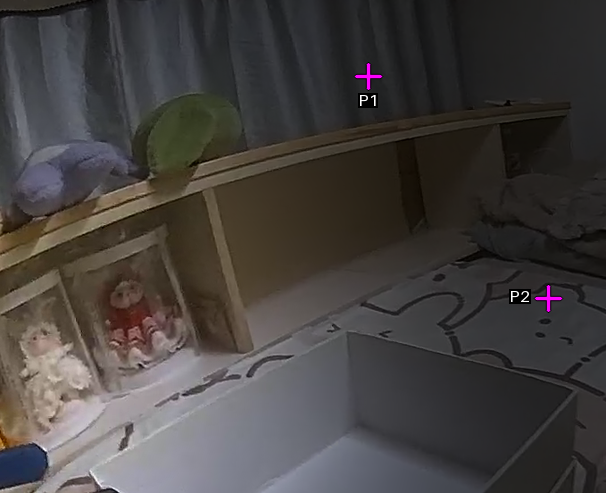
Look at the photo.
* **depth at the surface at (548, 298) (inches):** 33
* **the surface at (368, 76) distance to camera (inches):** 53
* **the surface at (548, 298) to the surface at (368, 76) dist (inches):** 30
